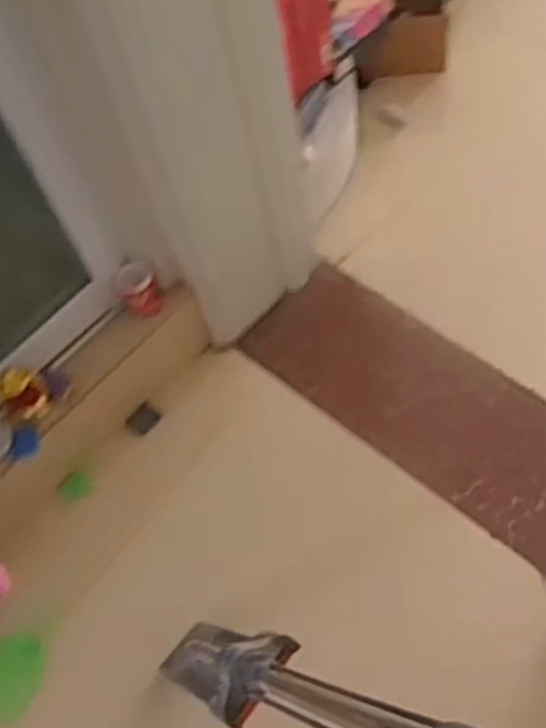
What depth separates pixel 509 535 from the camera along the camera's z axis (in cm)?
141.0

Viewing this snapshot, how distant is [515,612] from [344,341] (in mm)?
634

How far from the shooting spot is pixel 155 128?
1318 mm

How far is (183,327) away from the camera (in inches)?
66.26

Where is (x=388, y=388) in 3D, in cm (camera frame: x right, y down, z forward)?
(23.1, 5.5, 163.5)

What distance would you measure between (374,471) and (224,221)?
52.7cm

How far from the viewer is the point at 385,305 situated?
1.692 m

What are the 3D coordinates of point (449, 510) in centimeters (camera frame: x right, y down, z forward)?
(32.3, 27.0, 146.3)

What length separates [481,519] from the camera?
4.732 ft

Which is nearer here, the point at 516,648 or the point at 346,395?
the point at 516,648

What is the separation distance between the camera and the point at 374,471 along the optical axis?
1.513 m

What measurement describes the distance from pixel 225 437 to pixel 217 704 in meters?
0.646

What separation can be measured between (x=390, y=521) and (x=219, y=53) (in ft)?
2.697

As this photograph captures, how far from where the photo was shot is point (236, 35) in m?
1.351

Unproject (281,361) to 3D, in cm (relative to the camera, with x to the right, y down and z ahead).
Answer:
(2.0, 0.3, 173.3)

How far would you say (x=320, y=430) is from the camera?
5.110ft

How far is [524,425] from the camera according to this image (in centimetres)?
152.5

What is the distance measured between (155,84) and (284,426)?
62.6 centimetres

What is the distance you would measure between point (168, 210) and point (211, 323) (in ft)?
0.996

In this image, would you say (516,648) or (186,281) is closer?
(516,648)
